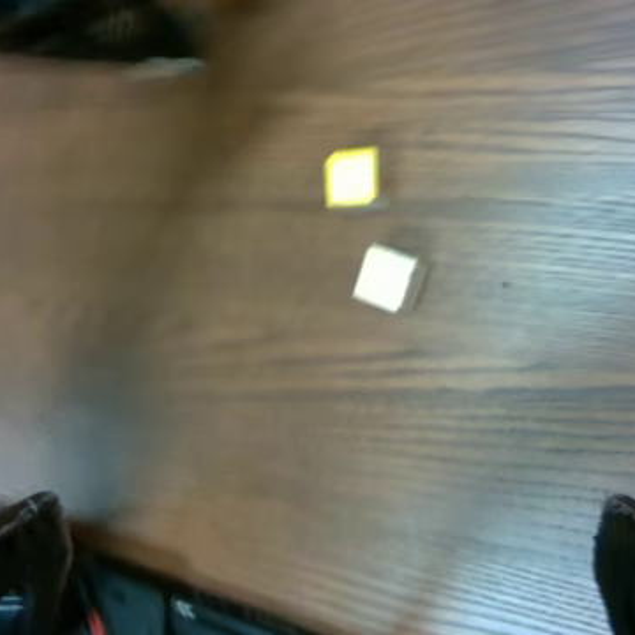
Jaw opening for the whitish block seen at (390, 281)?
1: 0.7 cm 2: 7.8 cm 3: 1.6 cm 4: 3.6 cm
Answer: 4: 3.6 cm
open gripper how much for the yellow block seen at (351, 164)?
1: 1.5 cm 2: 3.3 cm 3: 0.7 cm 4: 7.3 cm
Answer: 2: 3.3 cm
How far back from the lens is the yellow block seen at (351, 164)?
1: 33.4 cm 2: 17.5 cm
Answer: 1: 33.4 cm
